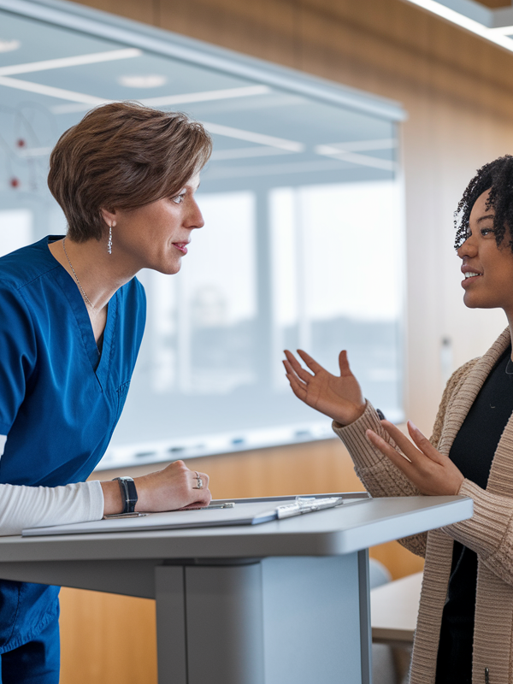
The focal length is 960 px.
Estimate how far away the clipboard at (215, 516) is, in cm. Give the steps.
Edge pixels: (21, 533), (368, 494)
Real size ≈ 38.8 cm
Size in pixels = √((368 - 21)² + (533 - 494)²) = 349 px
Depth = focal length × real size / size in pixels = 960 × 38.8 / 349 = 106.7 cm
